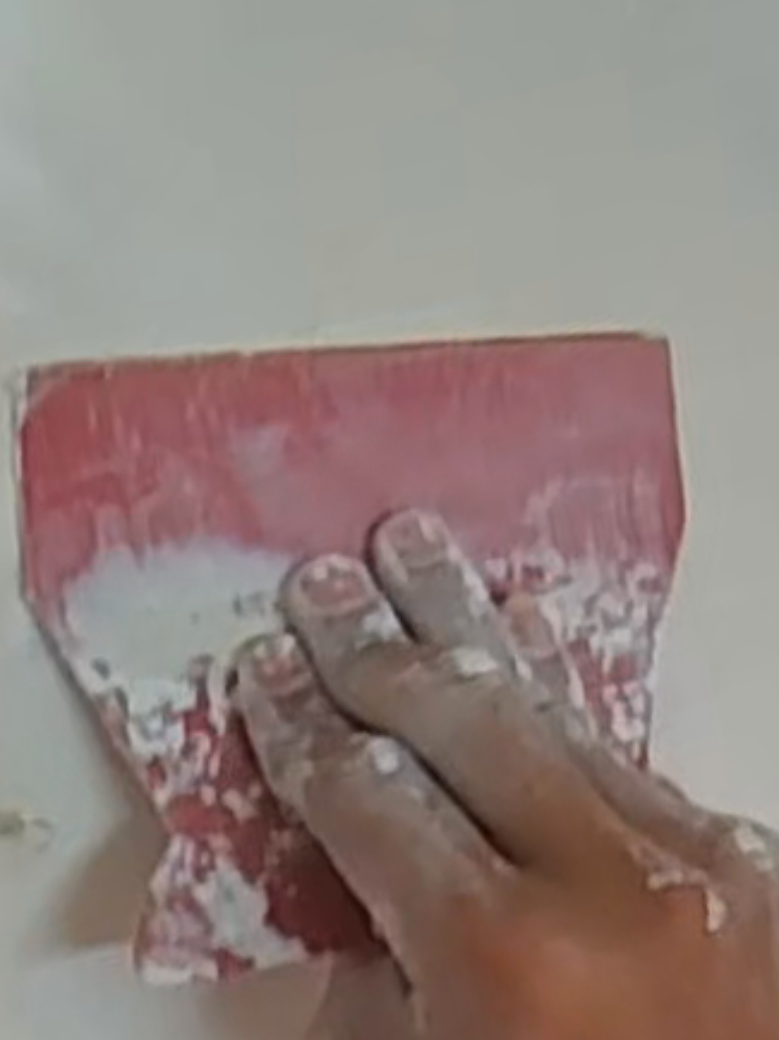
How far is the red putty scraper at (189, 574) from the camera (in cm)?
30.6
